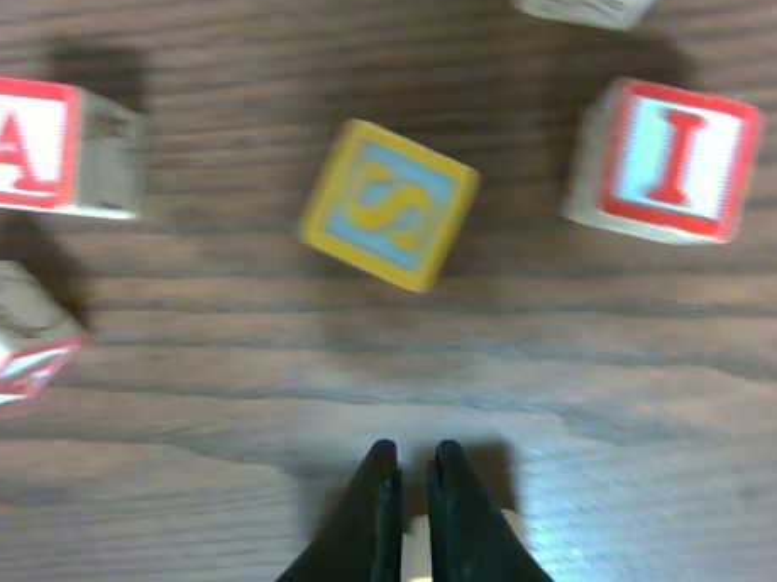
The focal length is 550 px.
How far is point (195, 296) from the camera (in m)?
0.154
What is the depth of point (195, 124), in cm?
15.2
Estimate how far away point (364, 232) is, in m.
0.121
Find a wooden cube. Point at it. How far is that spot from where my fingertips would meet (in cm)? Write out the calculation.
Where the fingertips would meet: at (405, 473), depth ≈ 9.5 cm
Wooden cube: at (393, 195), depth ≈ 12.0 cm
Ahead = object depth - fingertip depth = 12.0 - 9.5 = 2.5 cm
Right of the fingertips ≈ -0.3 cm
Down from the fingertips ≈ -5.2 cm
Straight-line distance = sqrt(ahead^2 + right^2 + down^2) = sqrt(2.5^2 + (-0.3)^2 + (-5.2)^2) = 5.8 cm
